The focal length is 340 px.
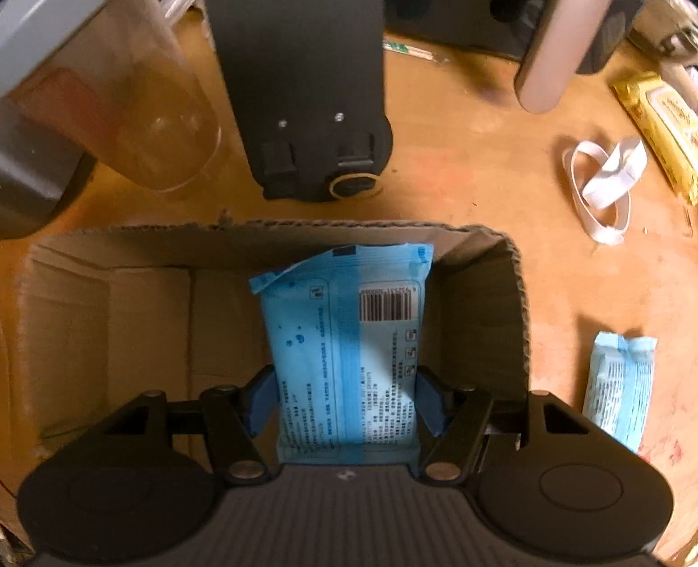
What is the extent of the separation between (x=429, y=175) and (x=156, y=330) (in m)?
0.201

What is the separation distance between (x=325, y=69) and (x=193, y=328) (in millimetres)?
158

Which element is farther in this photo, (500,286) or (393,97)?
(393,97)

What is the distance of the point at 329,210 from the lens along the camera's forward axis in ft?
0.657

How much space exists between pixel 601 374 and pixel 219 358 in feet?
0.799

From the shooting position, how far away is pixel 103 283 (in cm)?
17.8

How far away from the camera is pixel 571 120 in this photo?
0.213 meters

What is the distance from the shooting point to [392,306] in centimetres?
12.3

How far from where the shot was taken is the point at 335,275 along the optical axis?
12.3 centimetres

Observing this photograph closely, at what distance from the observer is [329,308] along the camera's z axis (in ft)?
0.407

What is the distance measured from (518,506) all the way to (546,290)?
0.185m

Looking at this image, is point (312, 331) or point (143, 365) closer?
point (312, 331)

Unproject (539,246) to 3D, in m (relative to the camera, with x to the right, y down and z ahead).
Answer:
(0.127, -0.026, 0.197)

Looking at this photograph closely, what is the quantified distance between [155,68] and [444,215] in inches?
7.12

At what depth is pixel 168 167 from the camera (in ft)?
0.545

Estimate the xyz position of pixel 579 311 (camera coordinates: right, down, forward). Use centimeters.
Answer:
(15.9, 1.8, 19.1)

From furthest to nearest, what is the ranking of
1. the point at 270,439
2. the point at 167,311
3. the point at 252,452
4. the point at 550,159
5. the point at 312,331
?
the point at 550,159, the point at 167,311, the point at 270,439, the point at 312,331, the point at 252,452

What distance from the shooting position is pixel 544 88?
157 millimetres

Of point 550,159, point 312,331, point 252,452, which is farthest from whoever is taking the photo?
point 550,159

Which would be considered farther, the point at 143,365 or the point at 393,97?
the point at 393,97

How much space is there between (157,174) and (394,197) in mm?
144

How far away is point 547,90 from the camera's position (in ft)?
0.519

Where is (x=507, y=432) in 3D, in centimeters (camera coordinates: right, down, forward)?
(4.4, 4.1, 7.9)
